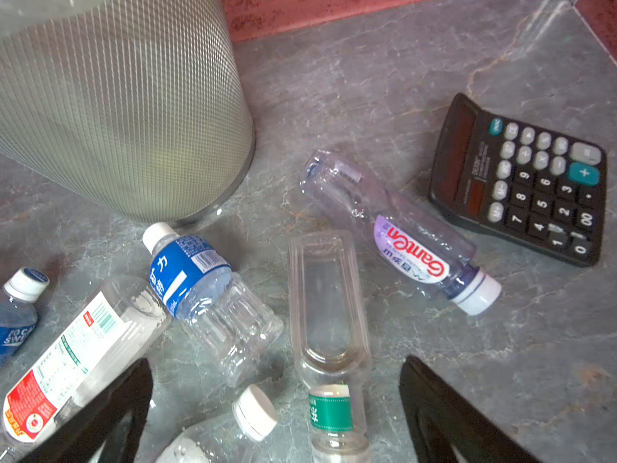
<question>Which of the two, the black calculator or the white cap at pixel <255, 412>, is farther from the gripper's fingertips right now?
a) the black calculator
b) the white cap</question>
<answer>a</answer>
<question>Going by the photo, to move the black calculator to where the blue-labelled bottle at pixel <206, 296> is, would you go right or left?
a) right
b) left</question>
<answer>b</answer>
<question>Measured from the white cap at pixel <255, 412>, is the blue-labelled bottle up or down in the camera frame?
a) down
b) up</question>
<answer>b</answer>
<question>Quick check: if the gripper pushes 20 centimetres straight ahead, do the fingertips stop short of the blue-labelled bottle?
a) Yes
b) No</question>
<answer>b</answer>
